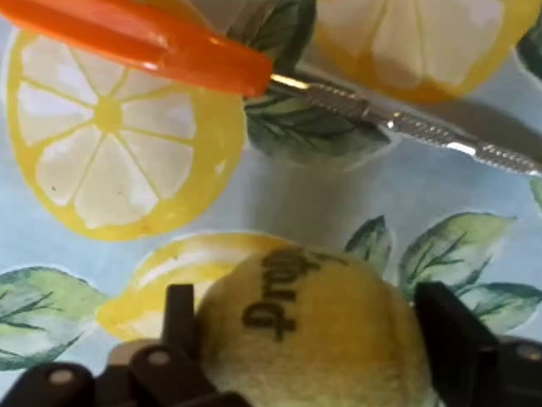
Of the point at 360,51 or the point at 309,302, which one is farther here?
the point at 360,51

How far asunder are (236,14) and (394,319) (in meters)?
0.097

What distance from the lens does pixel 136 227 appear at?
19.8 centimetres

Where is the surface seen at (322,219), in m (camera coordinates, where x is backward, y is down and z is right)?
(-0.202, 0.005, 0.016)

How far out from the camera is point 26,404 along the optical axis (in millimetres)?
100

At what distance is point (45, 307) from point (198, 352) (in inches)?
3.26

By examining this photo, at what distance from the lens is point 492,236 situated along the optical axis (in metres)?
0.208

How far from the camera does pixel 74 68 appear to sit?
182 mm

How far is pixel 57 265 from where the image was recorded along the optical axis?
0.199m

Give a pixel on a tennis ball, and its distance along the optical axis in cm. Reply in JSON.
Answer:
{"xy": [317, 357], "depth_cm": 14.2}

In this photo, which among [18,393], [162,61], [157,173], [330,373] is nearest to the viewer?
[18,393]

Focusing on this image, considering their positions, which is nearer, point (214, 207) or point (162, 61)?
point (162, 61)

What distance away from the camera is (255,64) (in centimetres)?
17.7

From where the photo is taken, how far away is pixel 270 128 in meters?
0.192

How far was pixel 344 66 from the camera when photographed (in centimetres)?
19.0

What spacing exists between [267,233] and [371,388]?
0.236 feet

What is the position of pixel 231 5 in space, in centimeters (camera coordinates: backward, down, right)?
(-18.2, -5.7, -1.2)
